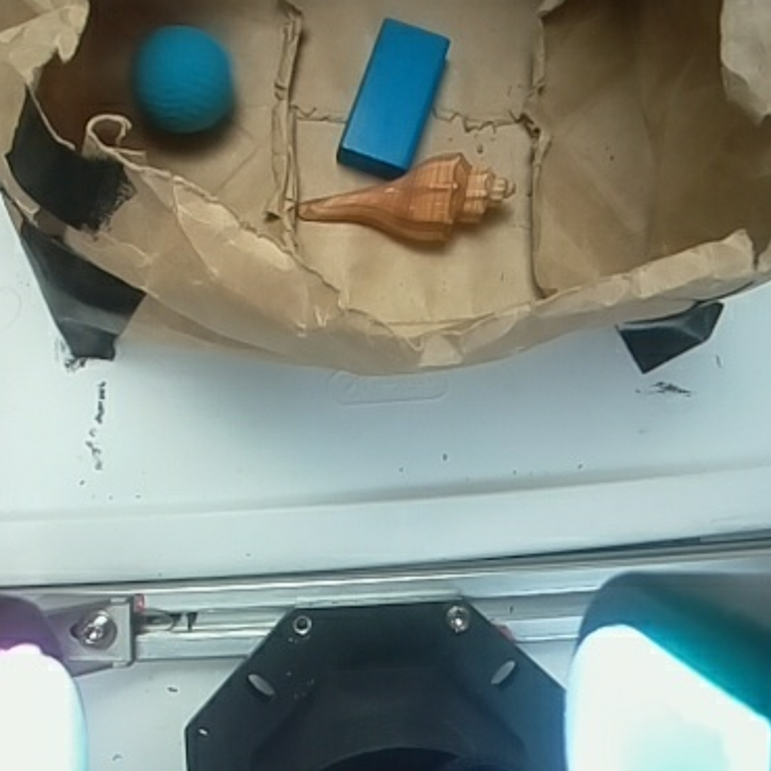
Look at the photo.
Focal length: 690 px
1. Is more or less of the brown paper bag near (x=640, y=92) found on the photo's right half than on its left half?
more
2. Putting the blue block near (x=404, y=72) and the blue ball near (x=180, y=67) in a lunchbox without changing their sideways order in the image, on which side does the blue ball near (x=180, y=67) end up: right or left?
left
